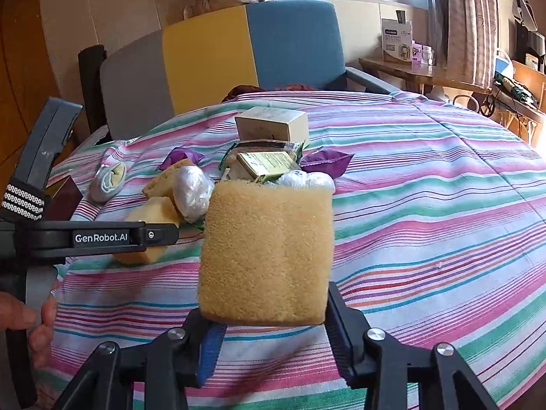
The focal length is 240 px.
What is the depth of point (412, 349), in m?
0.068
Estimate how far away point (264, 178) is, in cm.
20.8
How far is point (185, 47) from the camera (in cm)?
76.8
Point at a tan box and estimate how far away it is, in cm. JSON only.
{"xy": [257, 123], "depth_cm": 31.8}
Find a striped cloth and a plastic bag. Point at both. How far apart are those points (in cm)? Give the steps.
Striped cloth: pixel (463, 241), depth ≈ 17.4 cm
Plastic bag: pixel (193, 187), depth ≈ 19.6 cm
Difference in the image plane ≈ 24.7 cm
Depth difference = 19.6 − 17.4 = 2.2 cm
Distance = √(difference in the image plane² + depth difference²) = √(24.7² + 2.2²) = 24.8 cm
